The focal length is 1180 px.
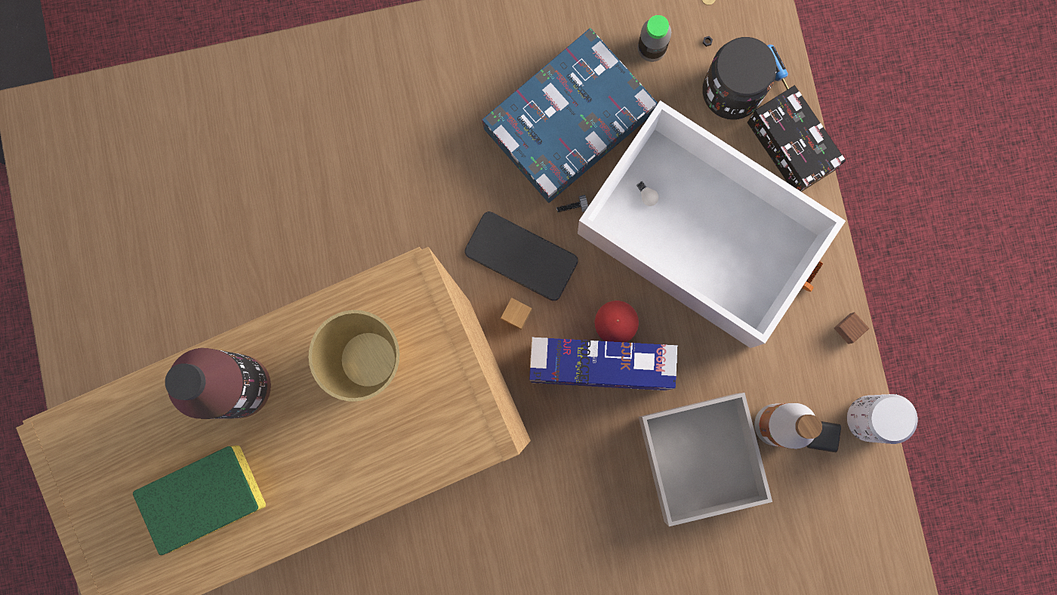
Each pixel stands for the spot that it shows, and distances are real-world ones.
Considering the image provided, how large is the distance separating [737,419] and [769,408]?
0.07m

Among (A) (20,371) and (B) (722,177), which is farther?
(A) (20,371)

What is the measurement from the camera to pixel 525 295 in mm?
1723

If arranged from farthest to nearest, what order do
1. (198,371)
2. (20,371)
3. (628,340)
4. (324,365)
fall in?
(20,371) > (628,340) > (324,365) > (198,371)

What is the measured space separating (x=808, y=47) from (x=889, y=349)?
67.4cm

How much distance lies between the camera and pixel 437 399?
3.745 ft

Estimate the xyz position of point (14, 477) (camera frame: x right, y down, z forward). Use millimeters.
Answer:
(-1095, 384, 2523)

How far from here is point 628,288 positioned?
5.645 feet

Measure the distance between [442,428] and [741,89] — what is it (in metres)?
0.73

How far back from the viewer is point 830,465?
169.0 centimetres

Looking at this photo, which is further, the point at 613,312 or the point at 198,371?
the point at 613,312

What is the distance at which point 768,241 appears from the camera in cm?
172.0

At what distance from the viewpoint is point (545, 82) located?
1690 mm

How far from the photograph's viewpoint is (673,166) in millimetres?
1734

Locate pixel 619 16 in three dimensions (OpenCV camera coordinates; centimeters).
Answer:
(13.5, -41.7, 176.0)

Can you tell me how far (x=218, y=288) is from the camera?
1.73 meters

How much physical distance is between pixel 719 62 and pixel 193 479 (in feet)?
3.00
